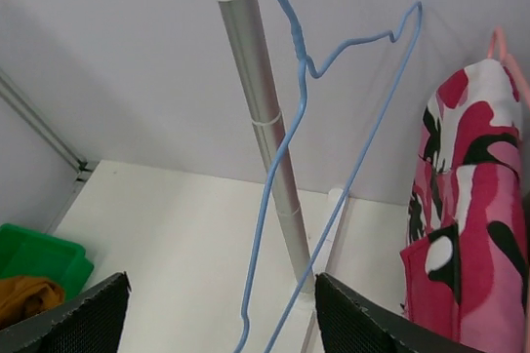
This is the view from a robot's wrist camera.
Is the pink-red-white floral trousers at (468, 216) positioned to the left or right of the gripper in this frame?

right

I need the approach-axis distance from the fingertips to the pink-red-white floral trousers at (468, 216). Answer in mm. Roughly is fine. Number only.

96

